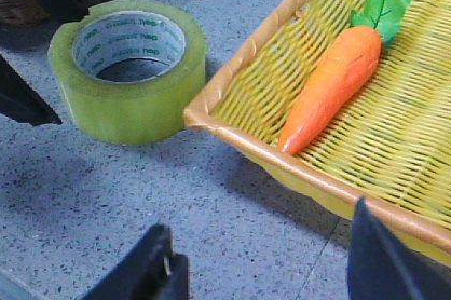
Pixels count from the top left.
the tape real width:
10 cm.
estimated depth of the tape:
36 cm.
